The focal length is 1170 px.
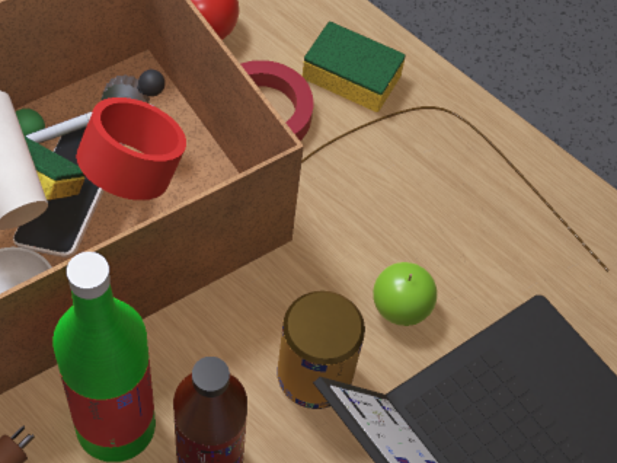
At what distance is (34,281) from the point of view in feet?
3.220

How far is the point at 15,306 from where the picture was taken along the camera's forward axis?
0.995 meters

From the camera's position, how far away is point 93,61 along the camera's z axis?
129.2 cm

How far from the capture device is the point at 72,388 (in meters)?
0.951

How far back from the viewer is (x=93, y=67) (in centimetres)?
130.0

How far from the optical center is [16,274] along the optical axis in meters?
1.166

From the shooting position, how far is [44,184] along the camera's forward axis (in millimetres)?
1111

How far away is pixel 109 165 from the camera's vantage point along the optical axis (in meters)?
1.045
